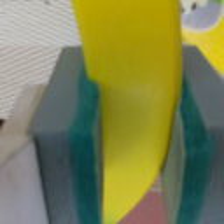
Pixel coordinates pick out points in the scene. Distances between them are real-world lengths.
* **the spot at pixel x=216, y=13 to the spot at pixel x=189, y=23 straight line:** 1.7 centimetres
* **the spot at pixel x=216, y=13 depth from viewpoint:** 13.4 centimetres
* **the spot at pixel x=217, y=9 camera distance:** 13.3 centimetres
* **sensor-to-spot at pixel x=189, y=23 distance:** 13.5 centimetres
